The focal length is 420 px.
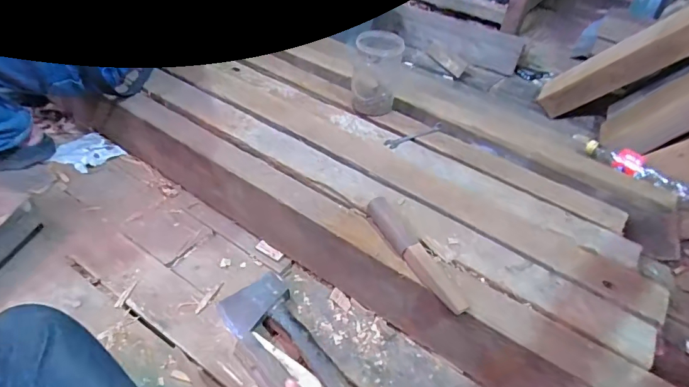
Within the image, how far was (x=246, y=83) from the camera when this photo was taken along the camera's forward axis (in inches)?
39.56

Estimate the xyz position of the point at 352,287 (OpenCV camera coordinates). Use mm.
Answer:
(13, 159, 711)

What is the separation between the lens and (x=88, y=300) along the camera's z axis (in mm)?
686

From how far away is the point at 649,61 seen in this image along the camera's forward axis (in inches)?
40.14

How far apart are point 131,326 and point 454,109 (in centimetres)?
84.9

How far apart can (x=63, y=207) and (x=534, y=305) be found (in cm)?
87.5

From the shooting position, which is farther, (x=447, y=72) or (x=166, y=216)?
(x=447, y=72)

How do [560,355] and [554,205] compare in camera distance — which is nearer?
[560,355]

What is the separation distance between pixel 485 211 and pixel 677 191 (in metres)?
0.439

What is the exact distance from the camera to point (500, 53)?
1488 millimetres

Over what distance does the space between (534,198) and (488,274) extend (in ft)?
0.698

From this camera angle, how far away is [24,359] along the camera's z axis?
1.402ft

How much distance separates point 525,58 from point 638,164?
2.470 feet

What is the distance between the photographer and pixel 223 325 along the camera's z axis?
2.201ft

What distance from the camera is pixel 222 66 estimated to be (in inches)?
41.96

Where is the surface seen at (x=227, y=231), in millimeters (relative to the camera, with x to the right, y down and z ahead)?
(-226, 74, 814)

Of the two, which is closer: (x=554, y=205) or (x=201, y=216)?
(x=554, y=205)

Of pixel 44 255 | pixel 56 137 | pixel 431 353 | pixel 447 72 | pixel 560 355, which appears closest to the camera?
pixel 560 355

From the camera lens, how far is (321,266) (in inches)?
29.15

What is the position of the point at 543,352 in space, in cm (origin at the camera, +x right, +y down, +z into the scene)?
(26.1, 20.9, 55.1)

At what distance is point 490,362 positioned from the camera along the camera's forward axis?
0.602 metres

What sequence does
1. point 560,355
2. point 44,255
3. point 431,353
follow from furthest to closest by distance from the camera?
point 44,255 → point 431,353 → point 560,355

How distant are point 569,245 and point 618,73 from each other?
611 millimetres
